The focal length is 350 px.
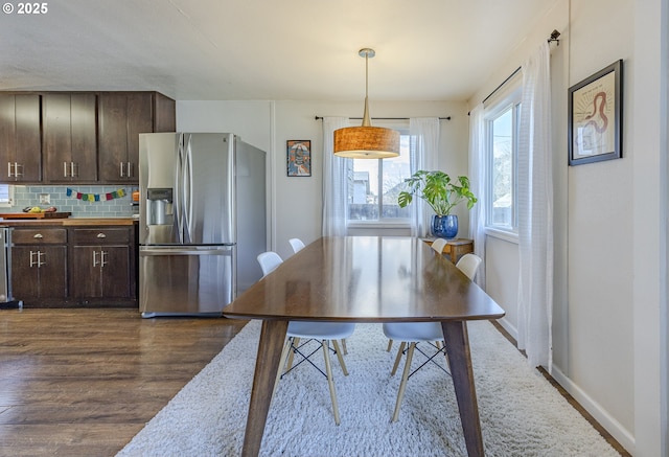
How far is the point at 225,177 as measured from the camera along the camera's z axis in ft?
11.2

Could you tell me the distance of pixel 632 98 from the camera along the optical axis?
5.02ft

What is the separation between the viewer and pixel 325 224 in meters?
4.30

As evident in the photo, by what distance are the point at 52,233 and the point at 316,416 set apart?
359 cm

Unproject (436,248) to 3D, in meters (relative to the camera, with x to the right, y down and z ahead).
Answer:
(0.87, 0.17, 2.98)

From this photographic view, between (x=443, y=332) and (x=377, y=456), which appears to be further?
(x=377, y=456)

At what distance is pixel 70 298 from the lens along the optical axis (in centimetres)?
375

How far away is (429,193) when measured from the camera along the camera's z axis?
3.88 meters

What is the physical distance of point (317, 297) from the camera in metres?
1.29

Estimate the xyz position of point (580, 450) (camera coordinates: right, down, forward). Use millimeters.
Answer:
(1085, 976, 1542)

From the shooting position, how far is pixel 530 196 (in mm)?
2316

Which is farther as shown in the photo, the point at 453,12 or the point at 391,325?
the point at 453,12

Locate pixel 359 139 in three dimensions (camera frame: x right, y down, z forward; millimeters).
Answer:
(184, -664, 2615)

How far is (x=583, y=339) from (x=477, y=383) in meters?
0.63

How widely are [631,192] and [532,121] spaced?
0.97m

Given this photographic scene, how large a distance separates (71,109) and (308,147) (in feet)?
8.90

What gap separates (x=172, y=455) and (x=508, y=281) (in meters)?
2.83

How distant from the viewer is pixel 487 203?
12.5 ft

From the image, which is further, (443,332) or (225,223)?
(225,223)

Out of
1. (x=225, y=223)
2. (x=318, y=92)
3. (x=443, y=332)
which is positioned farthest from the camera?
(x=318, y=92)

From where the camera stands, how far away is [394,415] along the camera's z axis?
5.71 feet

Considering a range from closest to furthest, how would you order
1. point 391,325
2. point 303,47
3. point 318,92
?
point 391,325
point 303,47
point 318,92

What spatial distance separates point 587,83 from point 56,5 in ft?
10.8
